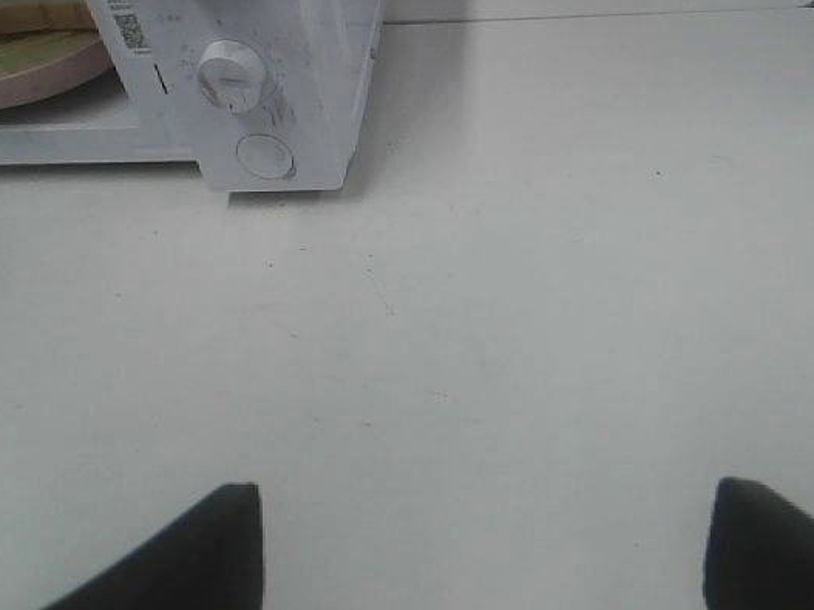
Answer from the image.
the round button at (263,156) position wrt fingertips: 135mm to the left, then 2mm up, then 415mm forward
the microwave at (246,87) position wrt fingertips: 129mm to the left, then 47mm up, then 368mm forward
